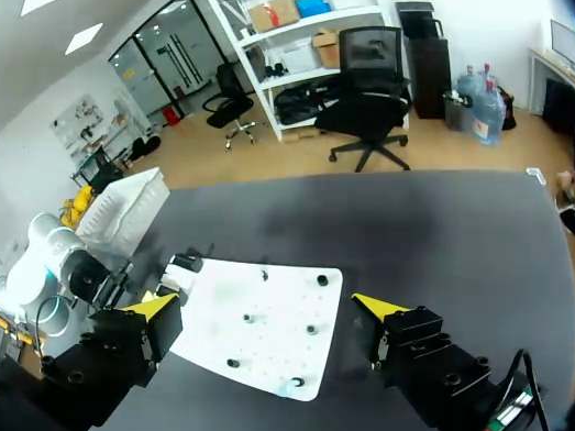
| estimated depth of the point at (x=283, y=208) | 0.39 meters |
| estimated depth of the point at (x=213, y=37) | 2.83 meters |
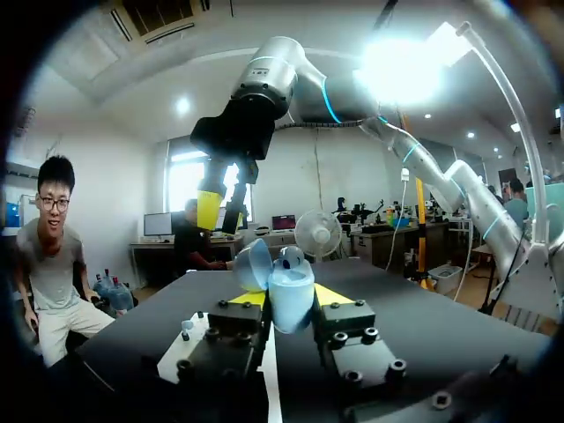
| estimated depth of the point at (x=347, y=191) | 2.85 meters |
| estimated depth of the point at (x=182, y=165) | 2.79 meters |
